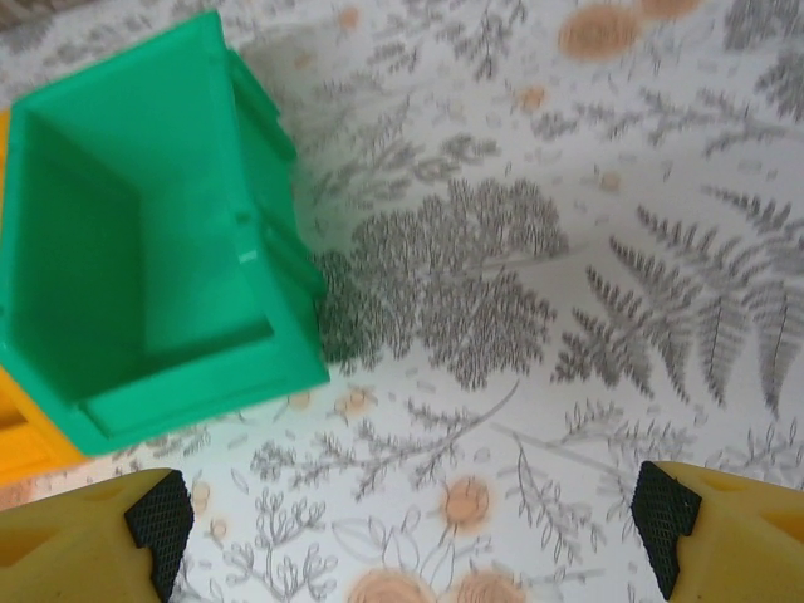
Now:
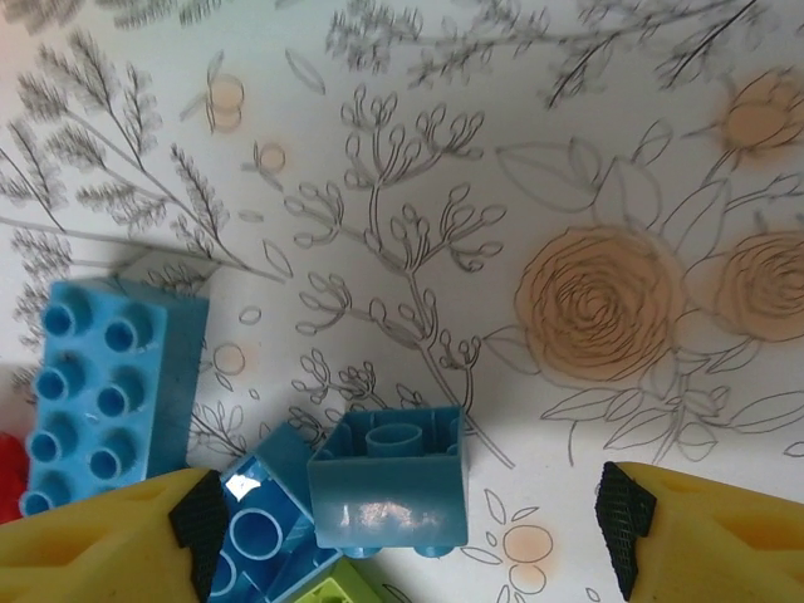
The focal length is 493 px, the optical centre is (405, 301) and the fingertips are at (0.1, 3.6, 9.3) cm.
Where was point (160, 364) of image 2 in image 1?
out of view
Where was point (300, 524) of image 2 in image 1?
out of view
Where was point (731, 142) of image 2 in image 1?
[450, 519]
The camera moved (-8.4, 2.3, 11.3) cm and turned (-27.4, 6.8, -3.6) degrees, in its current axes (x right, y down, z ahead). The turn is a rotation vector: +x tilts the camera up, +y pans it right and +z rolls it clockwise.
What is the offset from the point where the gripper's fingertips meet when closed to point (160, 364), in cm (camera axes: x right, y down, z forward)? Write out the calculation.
Match in image 1: out of view, so can't triangulate
Estimated depth ≈ 11.7 cm
Right of the camera = (x - centre x) × depth / focal length = (160 - 405) × 11.7 / 493 = -5.8 cm
Down from the camera = (y - centre y) × depth / focal length = (364 - 301) × 11.7 / 493 = 1.5 cm
From the fingertips = (right, down, depth) - fingertips = (-5.8, 1.5, 11.7) - (0.1, 3.6, 9.3) = (-5.9, -2.1, 2.4) cm
Between the fingers? no
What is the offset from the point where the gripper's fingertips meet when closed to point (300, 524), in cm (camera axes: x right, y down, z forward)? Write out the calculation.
Match in image 1: out of view, so can't triangulate
Estimated depth ≈ 12.0 cm
Right of the camera = (x - centre x) × depth / focal length = (300 - 405) × 12.0 / 493 = -2.6 cm
Down from the camera = (y - centre y) × depth / focal length = (524 - 301) × 12.0 / 493 = 5.4 cm
From the fingertips = (right, down, depth) - fingertips = (-2.6, 5.4, 12.0) - (0.1, 3.6, 9.3) = (-2.7, 1.8, 2.7) cm
Between the fingers? no
